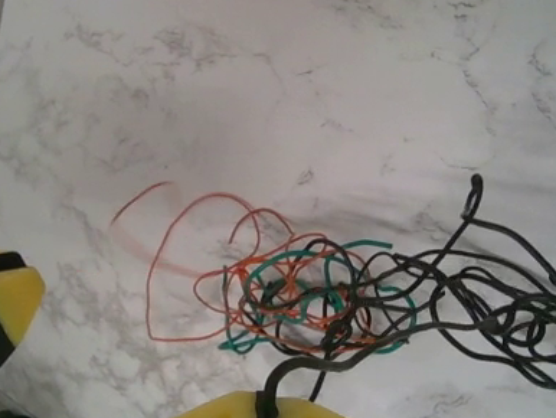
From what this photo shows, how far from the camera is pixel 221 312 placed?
404 mm

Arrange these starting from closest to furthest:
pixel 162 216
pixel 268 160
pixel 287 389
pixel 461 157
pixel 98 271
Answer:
pixel 461 157
pixel 287 389
pixel 268 160
pixel 162 216
pixel 98 271

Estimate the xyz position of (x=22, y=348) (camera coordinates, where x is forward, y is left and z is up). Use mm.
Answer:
(565, 258, -141)

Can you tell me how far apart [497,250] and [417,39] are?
131 millimetres

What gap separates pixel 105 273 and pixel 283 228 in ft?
0.64

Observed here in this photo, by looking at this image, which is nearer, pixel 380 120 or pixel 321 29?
pixel 380 120

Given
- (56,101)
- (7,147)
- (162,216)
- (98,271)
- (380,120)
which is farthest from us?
(7,147)

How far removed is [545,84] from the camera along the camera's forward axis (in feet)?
0.96

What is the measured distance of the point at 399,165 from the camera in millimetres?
338

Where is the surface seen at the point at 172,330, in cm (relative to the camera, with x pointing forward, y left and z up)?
(43.9, 8.2, -9.4)

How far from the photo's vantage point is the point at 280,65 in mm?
397

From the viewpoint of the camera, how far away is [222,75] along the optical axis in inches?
16.89

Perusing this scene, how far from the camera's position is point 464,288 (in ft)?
1.01

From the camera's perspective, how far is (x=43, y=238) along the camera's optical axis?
1.820 feet

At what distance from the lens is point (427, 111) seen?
33.0 centimetres

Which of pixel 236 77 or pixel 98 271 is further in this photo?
pixel 98 271

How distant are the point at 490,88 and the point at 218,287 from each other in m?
0.23

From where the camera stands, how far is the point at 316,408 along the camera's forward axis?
0.276 ft

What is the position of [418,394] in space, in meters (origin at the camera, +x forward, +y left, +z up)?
(0.320, -0.078, -0.104)

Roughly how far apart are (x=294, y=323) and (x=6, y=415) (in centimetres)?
36.5

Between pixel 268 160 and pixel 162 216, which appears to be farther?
pixel 162 216

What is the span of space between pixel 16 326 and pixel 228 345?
15.4 centimetres

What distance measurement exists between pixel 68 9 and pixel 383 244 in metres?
0.42
